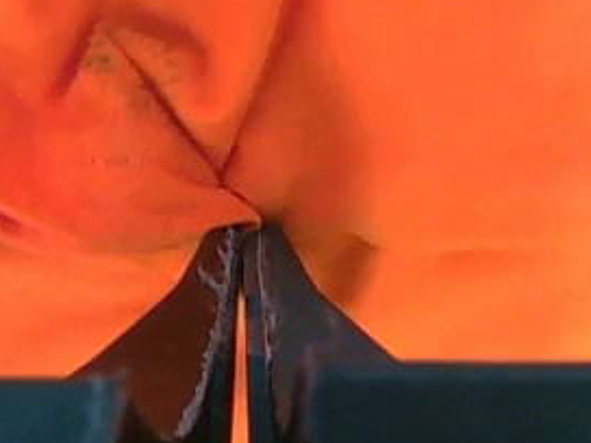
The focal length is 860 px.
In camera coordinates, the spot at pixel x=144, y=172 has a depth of 14.1 centimeters.
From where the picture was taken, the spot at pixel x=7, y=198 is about 14.5 centimeters away.
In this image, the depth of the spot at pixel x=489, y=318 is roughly 14.6 centimeters.
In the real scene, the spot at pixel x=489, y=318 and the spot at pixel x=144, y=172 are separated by 6.2 centimeters, point to point.
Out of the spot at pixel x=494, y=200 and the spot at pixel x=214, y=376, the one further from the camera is the spot at pixel x=494, y=200.
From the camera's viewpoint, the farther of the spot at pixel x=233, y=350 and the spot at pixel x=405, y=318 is the spot at pixel x=405, y=318.
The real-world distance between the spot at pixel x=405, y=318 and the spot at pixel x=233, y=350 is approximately 6.1 centimeters.
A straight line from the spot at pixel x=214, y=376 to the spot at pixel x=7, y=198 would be 7.7 centimeters long.
